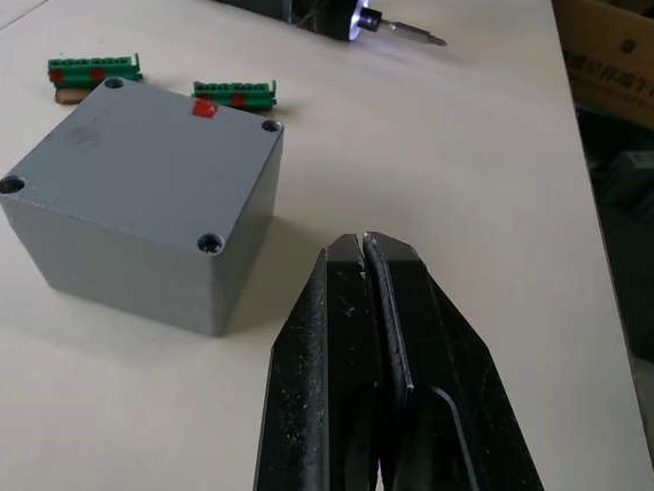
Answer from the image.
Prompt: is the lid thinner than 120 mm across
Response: yes

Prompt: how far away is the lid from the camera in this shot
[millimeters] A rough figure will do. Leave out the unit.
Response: 156

